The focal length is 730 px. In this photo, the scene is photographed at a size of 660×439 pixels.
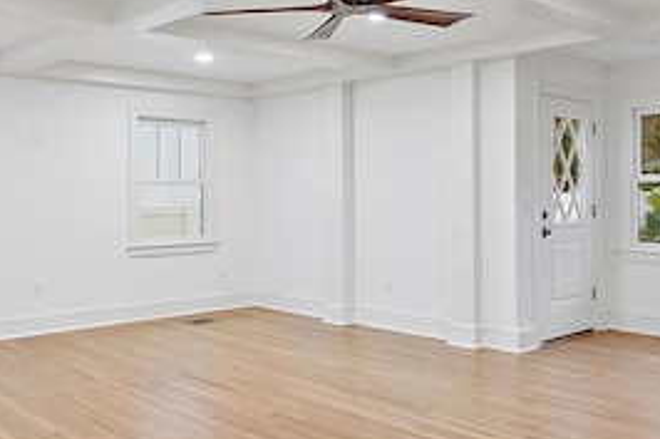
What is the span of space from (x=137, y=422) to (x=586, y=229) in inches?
178

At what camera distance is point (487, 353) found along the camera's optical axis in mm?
6046

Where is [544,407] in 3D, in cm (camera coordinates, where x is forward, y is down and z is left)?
(452, 111, -126)

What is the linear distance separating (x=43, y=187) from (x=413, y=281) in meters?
3.58

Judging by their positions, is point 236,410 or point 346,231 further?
point 346,231

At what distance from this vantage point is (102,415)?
4217 mm

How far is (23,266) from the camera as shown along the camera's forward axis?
21.5 ft

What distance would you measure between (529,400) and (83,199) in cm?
450

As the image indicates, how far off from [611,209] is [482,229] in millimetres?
1590

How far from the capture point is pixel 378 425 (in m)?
4.13

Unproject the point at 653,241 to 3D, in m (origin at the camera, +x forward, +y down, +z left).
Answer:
(6.89, 0.19, -2.90)

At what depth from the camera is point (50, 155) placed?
6745 millimetres

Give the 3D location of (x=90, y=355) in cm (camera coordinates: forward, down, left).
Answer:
(577, 109, 193)

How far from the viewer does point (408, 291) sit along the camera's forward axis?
698cm

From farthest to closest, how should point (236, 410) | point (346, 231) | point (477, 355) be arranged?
1. point (346, 231)
2. point (477, 355)
3. point (236, 410)

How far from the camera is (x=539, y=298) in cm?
639

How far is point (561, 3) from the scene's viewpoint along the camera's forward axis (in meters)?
4.53

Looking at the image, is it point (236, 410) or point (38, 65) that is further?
point (38, 65)

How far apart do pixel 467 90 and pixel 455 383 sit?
2516 mm

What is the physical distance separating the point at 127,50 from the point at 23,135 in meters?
1.43

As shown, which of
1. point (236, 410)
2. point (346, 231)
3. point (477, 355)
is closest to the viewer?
point (236, 410)

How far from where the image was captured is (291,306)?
803 centimetres

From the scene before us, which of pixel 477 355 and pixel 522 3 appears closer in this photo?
pixel 522 3
